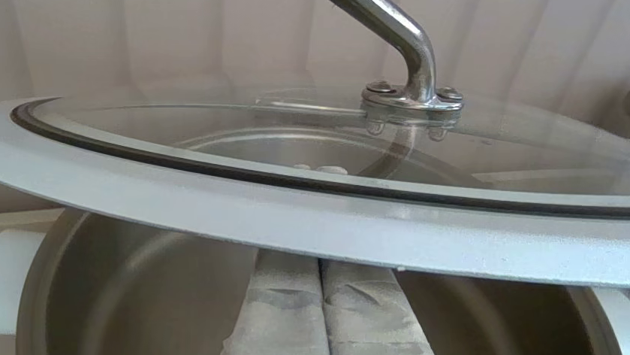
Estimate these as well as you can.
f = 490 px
<question>Camera distance of the pot at pixel (119, 335)?</question>
<answer>Approx. 31.4 cm</answer>
<question>closer to camera: point (508, 317) or point (145, 25)?</question>
<answer>Point (508, 317)</answer>
<question>How far from the camera would you say point (155, 273) is?</question>
<answer>Approx. 35.6 cm</answer>
<question>I need to know which of point (612, 65) and point (209, 70) is farther from the camera.</question>
<answer>Point (612, 65)</answer>
